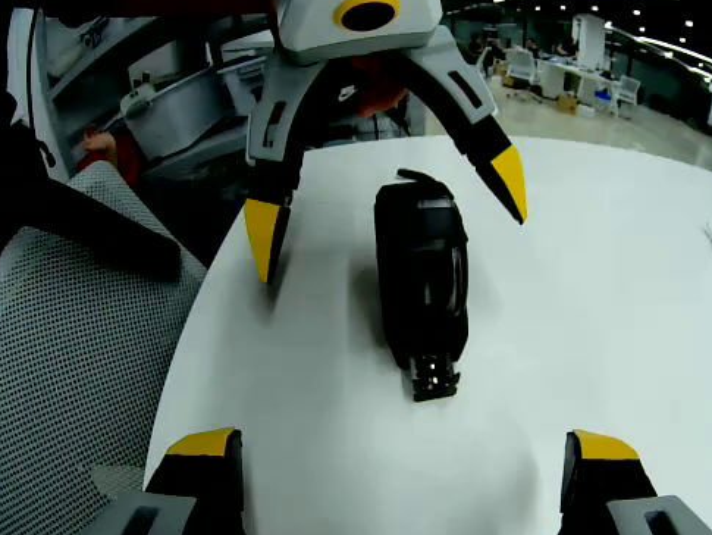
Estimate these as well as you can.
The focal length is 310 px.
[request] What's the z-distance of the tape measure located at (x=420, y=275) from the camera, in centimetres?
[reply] The depth is 14.3 centimetres.
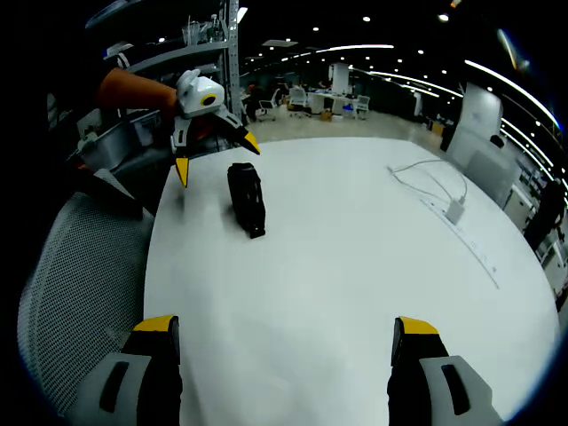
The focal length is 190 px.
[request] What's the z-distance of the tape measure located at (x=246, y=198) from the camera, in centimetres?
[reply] The depth is 26.4 centimetres.
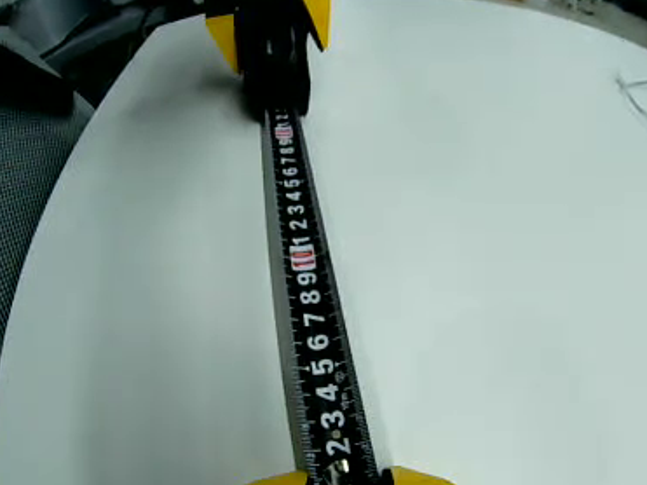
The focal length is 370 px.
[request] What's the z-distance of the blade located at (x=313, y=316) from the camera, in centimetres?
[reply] The depth is 14.1 centimetres.
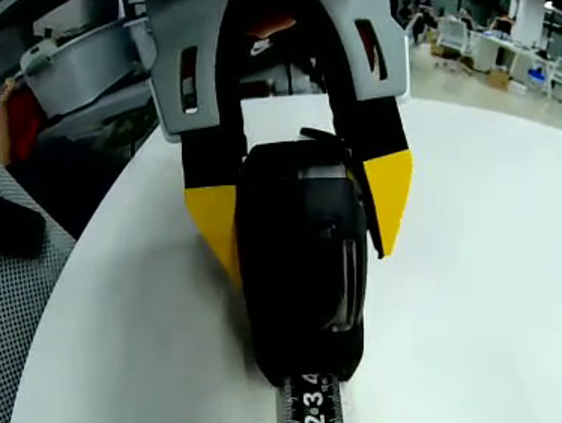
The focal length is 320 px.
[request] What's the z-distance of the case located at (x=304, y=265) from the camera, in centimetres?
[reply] The depth is 10.3 centimetres.
